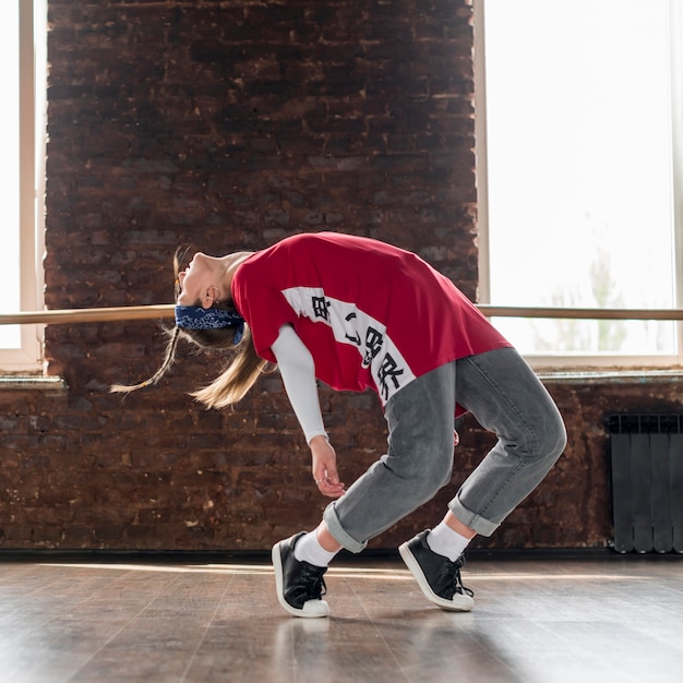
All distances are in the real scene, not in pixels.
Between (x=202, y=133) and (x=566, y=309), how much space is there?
5.32 ft

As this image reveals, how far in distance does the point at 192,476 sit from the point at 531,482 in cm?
187

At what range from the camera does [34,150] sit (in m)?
3.99

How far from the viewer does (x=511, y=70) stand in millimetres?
4059

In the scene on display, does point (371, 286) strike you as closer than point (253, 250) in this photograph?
Yes

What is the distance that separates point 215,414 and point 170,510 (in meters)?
0.41

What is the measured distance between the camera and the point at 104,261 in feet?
12.1

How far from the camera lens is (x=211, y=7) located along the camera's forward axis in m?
3.75

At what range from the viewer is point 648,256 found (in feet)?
13.1

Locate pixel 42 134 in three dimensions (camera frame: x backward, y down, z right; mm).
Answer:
(-3990, -908, -1316)

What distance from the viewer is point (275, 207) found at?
3680 millimetres

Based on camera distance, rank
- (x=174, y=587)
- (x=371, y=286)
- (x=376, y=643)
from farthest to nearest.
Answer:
(x=174, y=587) > (x=371, y=286) > (x=376, y=643)

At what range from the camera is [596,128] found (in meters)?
4.07

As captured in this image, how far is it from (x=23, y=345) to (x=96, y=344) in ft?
1.44

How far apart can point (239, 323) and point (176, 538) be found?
167 cm

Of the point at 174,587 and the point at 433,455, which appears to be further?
the point at 174,587

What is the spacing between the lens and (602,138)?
13.3ft

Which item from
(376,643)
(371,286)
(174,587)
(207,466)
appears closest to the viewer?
(376,643)

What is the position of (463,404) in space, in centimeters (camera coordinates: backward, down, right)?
(-209, 14, 28)

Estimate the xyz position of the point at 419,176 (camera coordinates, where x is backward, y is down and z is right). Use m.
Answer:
(-3.71, -0.68, 0.32)

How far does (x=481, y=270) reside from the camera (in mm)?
3904

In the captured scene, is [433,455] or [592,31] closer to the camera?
[433,455]

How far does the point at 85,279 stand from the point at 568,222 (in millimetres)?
2083
